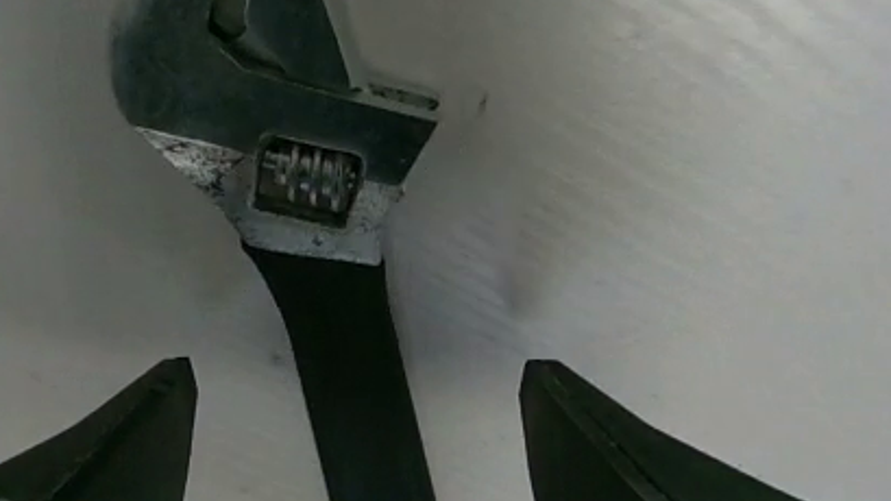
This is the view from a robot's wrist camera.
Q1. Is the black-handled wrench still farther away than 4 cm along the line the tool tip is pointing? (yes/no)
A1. No.

